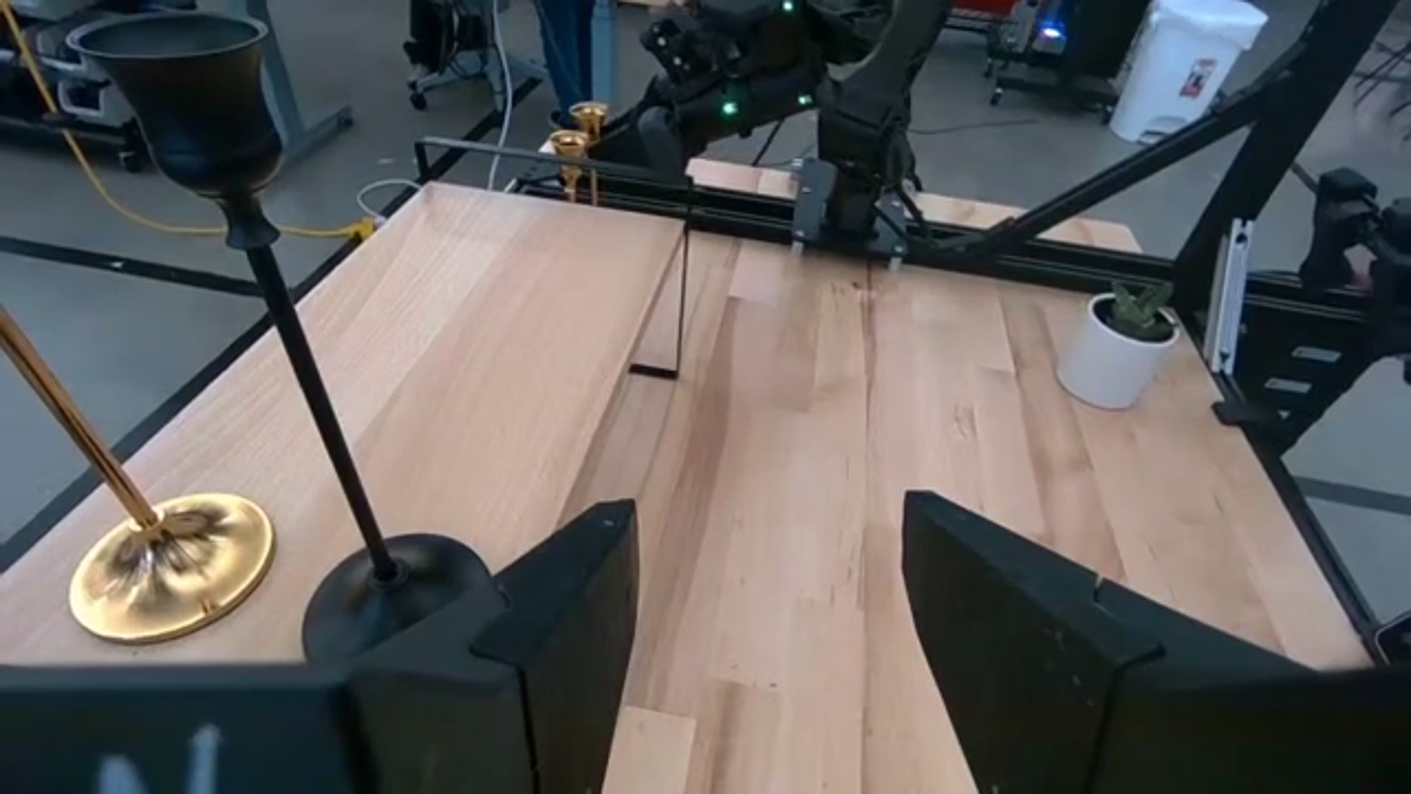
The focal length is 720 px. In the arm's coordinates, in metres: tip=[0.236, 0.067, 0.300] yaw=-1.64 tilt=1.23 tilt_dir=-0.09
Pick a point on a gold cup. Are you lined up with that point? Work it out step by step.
Gold cup: at (173, 570)
Spot straight below the gripper: below the picture
Offset right in the picture ~ -0.206 m
Offset up in the picture ~ 0.095 m
Picture right, in the arm's axes = (cos(yaw), sin(yaw)) = (cos(-1.64), sin(-1.64)) = (-0.069, -0.998)
Picture up, in the arm's axes = (-sin(yaw), cos(yaw)) = (0.998, -0.069)
Move = offset right * picture right + offset up * picture up = -0.206 * (-0.069, -0.998) + 0.095 * (0.998, -0.069) = (0.109, 0.199) m
Target = tip + move = (0.236, 0.067) + (0.109, 0.199) = (0.345, 0.266) m
Length of the move = sqrt(0.109**2 + 0.199**2) = 0.227 m
Lined up (within 0.02 m)? 0.227 >= 0.02, so no
